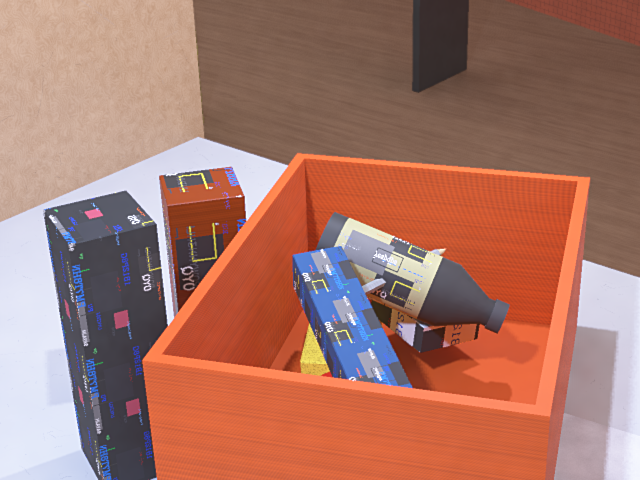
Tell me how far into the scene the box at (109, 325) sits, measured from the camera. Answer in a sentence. It's 89.5 cm away.
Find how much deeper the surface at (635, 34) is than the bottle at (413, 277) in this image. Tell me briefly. 355.2 cm.
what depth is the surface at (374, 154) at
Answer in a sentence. I'd estimate 367.3 cm.
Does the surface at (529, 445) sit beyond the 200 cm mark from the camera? no
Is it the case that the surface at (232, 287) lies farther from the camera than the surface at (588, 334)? no
